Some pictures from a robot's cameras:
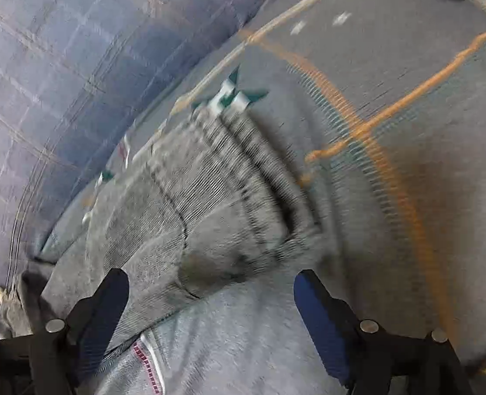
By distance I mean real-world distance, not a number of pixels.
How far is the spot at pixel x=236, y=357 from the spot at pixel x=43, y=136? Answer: 47.5 cm
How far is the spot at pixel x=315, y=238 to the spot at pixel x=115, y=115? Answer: 40.5 cm
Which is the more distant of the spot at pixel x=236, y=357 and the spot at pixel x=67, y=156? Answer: the spot at pixel x=67, y=156
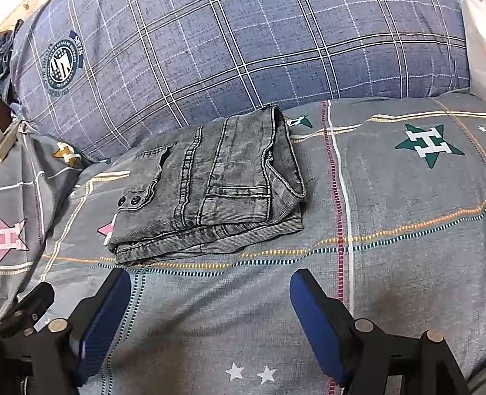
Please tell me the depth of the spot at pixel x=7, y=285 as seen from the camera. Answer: 29.0 cm
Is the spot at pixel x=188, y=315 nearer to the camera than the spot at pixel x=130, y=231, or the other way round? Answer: the spot at pixel x=188, y=315
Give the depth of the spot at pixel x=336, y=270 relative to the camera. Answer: 22.6 cm
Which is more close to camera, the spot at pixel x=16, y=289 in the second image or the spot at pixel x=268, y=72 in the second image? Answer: the spot at pixel x=16, y=289 in the second image
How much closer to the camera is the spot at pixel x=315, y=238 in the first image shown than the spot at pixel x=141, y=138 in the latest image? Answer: 42.0 cm
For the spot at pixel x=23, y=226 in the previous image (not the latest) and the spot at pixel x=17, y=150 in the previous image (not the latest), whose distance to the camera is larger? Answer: the spot at pixel x=23, y=226 in the previous image (not the latest)
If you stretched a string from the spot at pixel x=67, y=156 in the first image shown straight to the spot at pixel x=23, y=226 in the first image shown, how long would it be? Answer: 19.9 cm
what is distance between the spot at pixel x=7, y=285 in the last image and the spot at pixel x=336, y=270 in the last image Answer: 47.7 cm
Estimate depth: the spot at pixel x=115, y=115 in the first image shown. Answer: 40.8 cm
